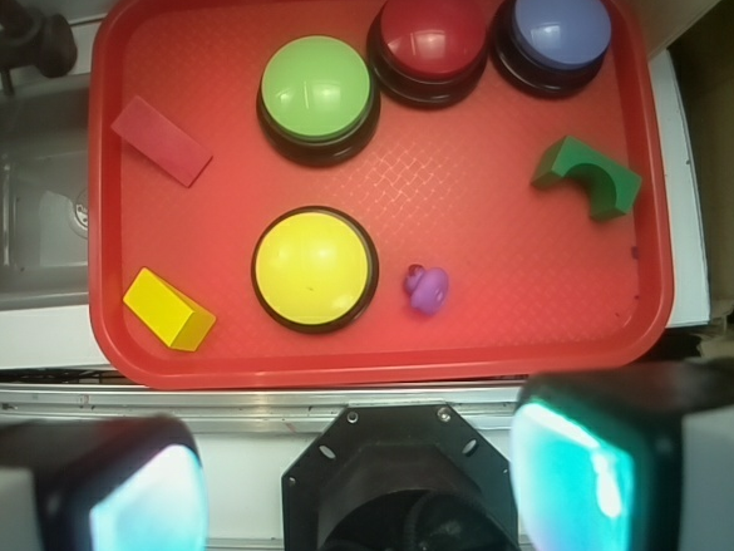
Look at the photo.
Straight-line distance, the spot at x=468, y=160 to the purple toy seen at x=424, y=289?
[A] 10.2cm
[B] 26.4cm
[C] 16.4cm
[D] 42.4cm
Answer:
A
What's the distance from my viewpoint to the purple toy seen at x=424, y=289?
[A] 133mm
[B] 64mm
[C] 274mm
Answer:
C
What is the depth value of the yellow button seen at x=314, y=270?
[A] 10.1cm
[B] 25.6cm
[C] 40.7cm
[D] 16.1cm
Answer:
B
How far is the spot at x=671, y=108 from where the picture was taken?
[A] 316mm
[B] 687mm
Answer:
A
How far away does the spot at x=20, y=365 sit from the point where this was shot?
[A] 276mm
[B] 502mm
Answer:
A
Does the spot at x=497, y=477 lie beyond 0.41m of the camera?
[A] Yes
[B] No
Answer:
B
